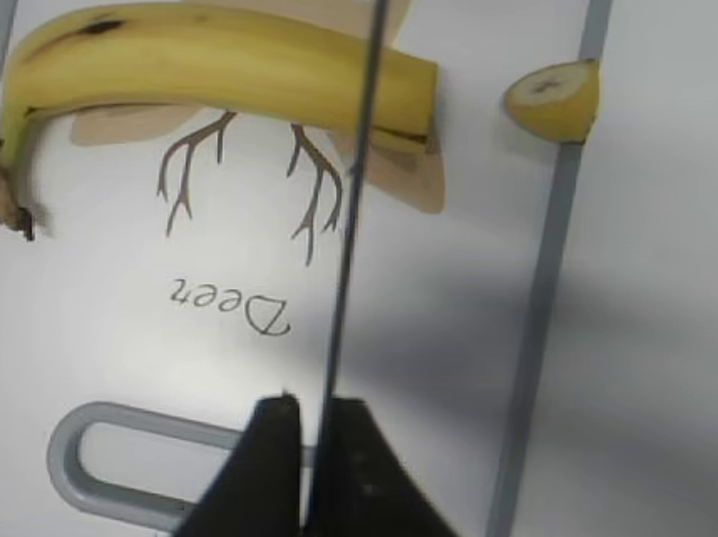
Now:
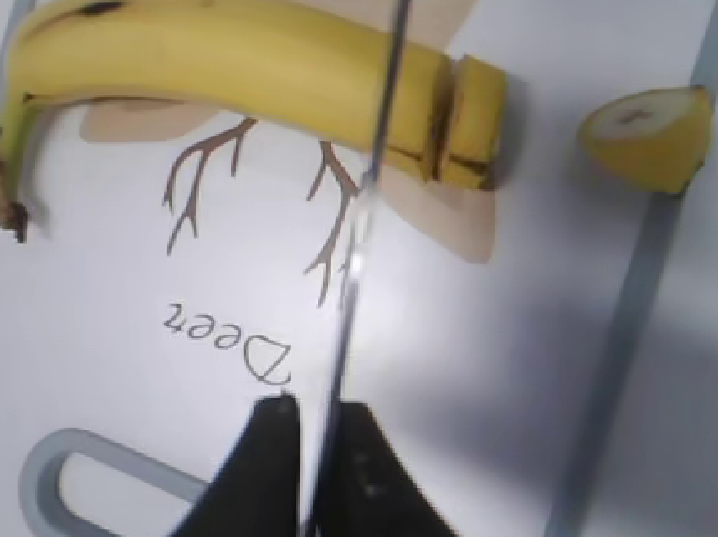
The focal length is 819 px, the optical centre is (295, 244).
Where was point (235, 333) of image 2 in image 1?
[236, 297]
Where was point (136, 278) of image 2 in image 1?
[139, 261]
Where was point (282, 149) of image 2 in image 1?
[259, 136]
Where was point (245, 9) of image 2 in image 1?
[231, 19]
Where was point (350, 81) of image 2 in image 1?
[330, 73]
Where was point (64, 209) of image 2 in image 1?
[65, 207]
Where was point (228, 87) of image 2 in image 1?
[224, 85]
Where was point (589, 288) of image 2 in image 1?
[522, 225]
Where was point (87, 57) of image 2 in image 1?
[92, 68]
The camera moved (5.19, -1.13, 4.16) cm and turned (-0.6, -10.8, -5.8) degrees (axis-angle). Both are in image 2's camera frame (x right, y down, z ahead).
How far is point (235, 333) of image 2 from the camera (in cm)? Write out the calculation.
Same point in image 1: (236, 297)
Lens distortion: small
Corrected for the turn = (236, 297) rotated by (0.6, 10.8, 5.8) degrees = (386, 290)
Parallax in x = 386 - 235 = 151 px
Pixels from centre = 386 - 295 = 91 px
Depth = (focal length · move right - pixels from centre · move ahead) / parallax = (819 · 5.19 - 91 · 4.16) / 151 = (4250.61 - 378.56) / 151 = 3872.05 / 151 = 25.6 cm
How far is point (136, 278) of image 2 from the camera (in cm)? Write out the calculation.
Same point in image 1: (139, 261)
Lens distortion: small
Corrected for the turn = (139, 261) rotated by (0.6, 10.8, 5.8) degrees = (295, 244)
Parallax in x = 295 - 136 = 159 px
Pixels from centre = 295 - 295 = 0 px
Depth = (focal length · move right - pixels from centre · move ahead) / parallax = (819 · 5.19 - 0 · 4.16) / 159 = (4250.61 - 0) / 159 = 4250.61 / 159 = 26.7 cm
